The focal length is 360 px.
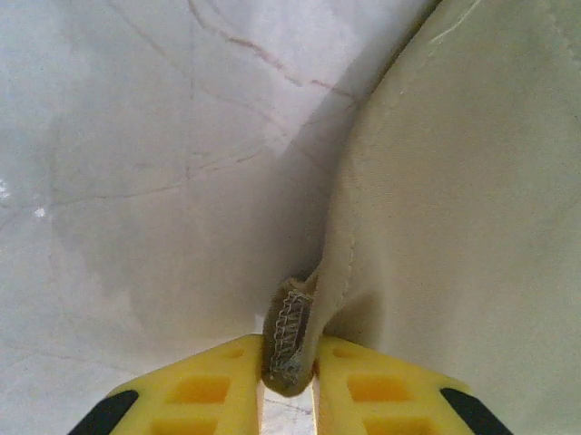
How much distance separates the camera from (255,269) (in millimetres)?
87

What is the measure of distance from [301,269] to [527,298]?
0.089m

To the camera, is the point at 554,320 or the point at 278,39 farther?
the point at 554,320

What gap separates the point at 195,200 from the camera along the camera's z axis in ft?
0.244

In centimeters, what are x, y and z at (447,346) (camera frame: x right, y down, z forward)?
(5.5, 4.3, 11.9)

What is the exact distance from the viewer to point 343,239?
85 millimetres

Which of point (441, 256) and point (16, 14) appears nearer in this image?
point (16, 14)

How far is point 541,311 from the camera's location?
0.428 ft

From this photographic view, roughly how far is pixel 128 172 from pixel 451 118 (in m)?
0.072

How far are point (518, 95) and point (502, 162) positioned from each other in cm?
1.7

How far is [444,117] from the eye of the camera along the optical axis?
81 millimetres

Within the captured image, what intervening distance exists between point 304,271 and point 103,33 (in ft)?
0.214

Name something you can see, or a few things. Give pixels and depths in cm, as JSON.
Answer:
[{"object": "olive skirt", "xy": [454, 227], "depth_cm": 9.7}, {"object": "table", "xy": [136, 181], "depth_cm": 6.9}]

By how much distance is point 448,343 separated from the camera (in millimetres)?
119

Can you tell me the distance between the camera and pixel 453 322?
115 millimetres

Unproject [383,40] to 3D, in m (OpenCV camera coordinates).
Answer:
(0.020, -0.036, 0.071)

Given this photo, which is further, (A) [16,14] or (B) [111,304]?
(B) [111,304]

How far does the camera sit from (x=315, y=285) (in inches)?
3.34
